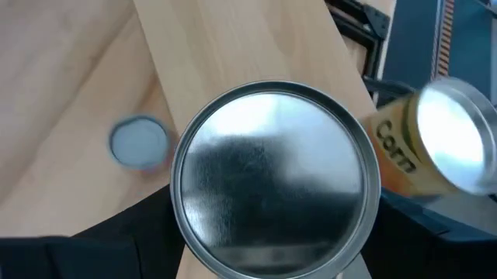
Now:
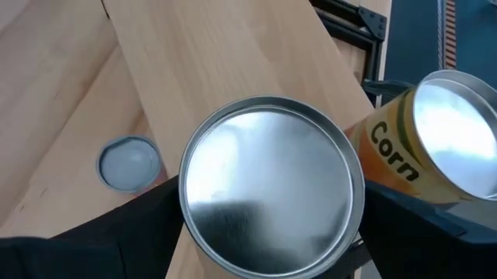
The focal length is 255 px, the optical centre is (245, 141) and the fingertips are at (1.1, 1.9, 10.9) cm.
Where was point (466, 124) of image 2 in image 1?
[459, 128]
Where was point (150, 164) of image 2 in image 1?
[158, 143]
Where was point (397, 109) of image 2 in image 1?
[402, 112]
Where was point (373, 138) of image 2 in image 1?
[377, 133]
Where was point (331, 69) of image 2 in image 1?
[338, 65]
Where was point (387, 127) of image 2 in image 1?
[391, 126]
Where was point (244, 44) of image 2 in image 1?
[259, 34]
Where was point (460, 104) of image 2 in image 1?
[458, 111]
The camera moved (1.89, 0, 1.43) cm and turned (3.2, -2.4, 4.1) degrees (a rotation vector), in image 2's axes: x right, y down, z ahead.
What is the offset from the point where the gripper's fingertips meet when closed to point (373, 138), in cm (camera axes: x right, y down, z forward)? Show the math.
Match in image 1: (377, 133)
Lens distortion: small, but the parallax is too slight for a reliable depth
Depth ≈ 14.7 cm
Right of the camera = (x - centre x) · depth / focal length = (373 - 245) · 14.7 / 255 = 7.4 cm
Down from the camera = (y - centre y) · depth / focal length = (138 - 141) · 14.7 / 255 = -0.2 cm
Offset = (right, down, depth) - fingertips = (7.4, -0.2, 14.7) - (1.1, 1.9, 10.9) = (6.3, -2.1, 3.8) cm
Between the fingers? no
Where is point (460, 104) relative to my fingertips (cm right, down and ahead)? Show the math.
Match in image 1: (458, 111)
Lens distortion: small
Corrected for the turn = (458, 111) rotated by (-3.2, 2.4, -4.1) degrees = (473, 109)
Disparity in x = 473 - 460 = 13 px
Pixels from centre = 473 - 245 = 228 px
Depth = (focal length · move right - pixels from centre · move ahead) / disparity = (255 · 1.89 - 228 · 1.43) / 13 = (481.95 - 326.04) / 13 = 155.91 / 13 = 12.0 cm
Right of the camera ≈ 10.3 cm
Down from the camera ≈ -1.8 cm
Offset = (right, down, depth) - fingertips = (10.3, -1.8, 12.0) - (1.1, 1.9, 10.9) = (9.2, -3.7, 1.1) cm
Between the fingers? no
